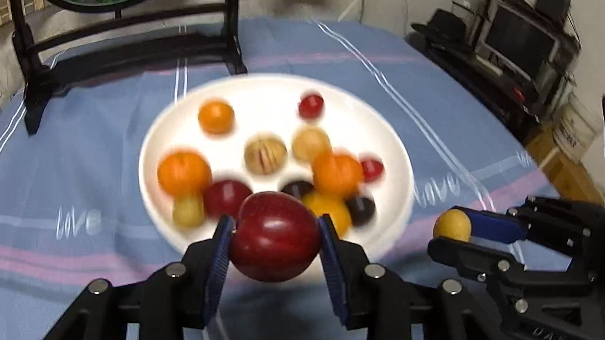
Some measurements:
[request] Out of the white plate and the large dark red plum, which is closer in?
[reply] large dark red plum
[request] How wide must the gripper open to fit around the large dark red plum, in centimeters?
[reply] 3.5
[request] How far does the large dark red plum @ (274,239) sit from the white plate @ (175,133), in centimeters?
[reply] 20.0
